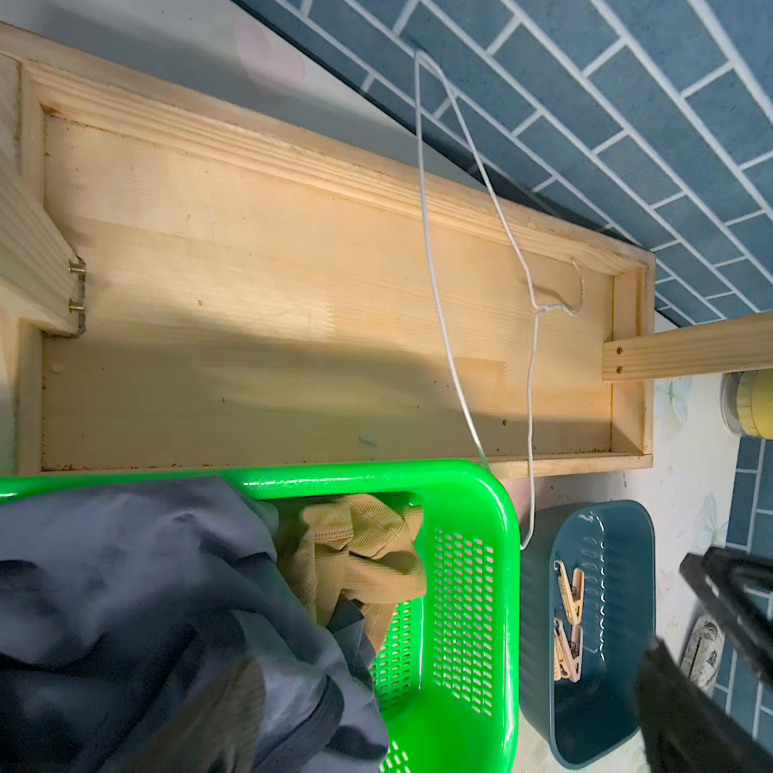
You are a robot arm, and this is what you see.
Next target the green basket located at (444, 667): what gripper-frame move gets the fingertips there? 0.0 in left, 10.4 in down and 7.1 in forward
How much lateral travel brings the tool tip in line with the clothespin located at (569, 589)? 5.5 in right
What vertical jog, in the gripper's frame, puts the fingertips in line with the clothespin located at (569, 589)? 11.8 in down
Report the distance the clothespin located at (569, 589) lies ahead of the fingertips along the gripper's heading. 11.5 in
